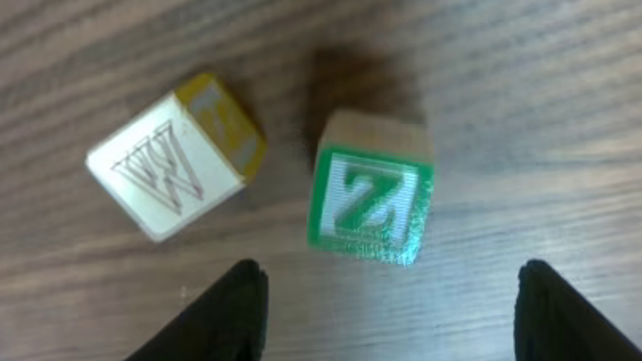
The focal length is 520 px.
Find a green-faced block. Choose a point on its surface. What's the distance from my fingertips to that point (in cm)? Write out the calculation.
Where the fingertips would meet: pixel (379, 289), depth ≈ 9.5 cm
Green-faced block: pixel (374, 155), depth ≈ 12.9 cm
Ahead = object depth − fingertip depth = 12.9 − 9.5 = 3.4 cm
Right of the fingertips ≈ -0.2 cm
Down from the fingertips ≈ -2.2 cm
Straight-line distance = √(ahead² + right² + down²) = √(3.4² + (-0.2)² + (-2.2)²) = 4.1 cm
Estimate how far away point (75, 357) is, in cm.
18.4
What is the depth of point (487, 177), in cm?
16.4
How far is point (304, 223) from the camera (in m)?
0.168
